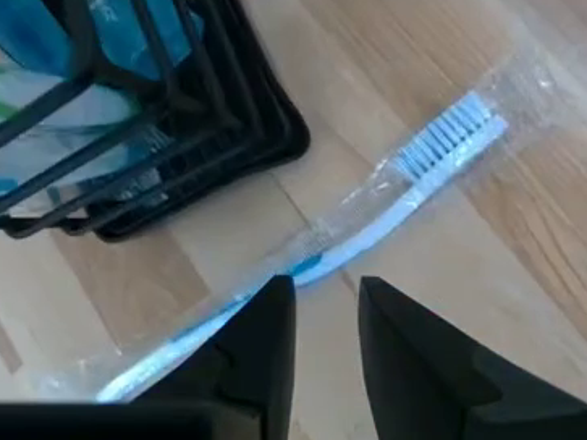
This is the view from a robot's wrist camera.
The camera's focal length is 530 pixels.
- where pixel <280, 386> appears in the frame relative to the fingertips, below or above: below
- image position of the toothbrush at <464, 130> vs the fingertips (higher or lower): higher
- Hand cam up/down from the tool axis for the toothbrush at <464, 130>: up
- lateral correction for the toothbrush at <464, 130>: right by 46 millimeters
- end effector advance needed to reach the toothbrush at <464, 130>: 59 millimeters
